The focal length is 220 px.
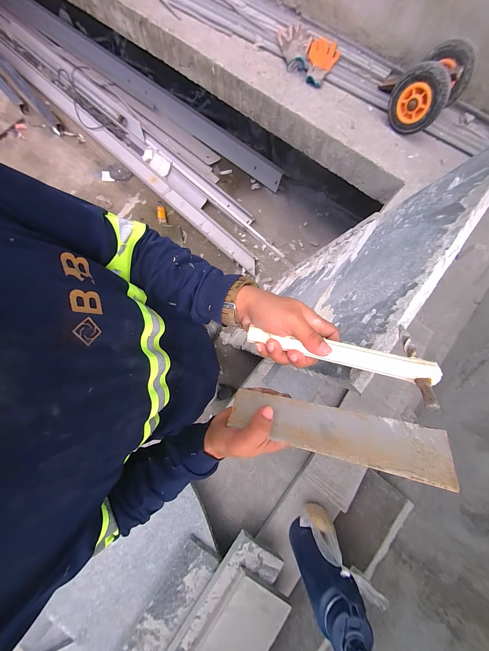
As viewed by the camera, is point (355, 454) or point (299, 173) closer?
point (355, 454)

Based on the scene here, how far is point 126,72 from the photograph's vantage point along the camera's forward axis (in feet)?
5.420

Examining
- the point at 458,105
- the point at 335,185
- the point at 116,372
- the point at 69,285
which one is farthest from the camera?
the point at 335,185

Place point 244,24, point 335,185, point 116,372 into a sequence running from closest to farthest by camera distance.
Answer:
point 116,372
point 244,24
point 335,185

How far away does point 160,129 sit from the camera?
1.642 meters

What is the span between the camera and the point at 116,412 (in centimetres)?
21.9

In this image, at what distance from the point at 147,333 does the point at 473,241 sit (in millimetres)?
1106

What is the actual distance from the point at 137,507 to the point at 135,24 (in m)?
1.783

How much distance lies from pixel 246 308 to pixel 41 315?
0.187 meters

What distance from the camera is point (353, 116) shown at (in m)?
0.887

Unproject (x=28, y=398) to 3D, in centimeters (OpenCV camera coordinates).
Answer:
(-15.1, 5.1, 15.2)

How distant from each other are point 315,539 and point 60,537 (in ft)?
1.551

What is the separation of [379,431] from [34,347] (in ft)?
1.029

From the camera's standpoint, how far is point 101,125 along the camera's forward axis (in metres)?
1.610

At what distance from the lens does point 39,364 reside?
6.36 inches

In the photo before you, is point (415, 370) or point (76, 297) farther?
point (415, 370)

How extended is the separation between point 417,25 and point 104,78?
2073 millimetres

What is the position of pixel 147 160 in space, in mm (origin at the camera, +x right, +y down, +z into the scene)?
(-718, -1223, 1609)

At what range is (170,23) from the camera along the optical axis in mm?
931

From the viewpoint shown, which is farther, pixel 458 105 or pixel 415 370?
pixel 458 105

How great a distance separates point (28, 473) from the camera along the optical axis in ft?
0.498

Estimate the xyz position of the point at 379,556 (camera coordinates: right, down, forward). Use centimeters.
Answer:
(28.0, 47.9, 44.9)

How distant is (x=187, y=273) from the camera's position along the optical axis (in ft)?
0.954
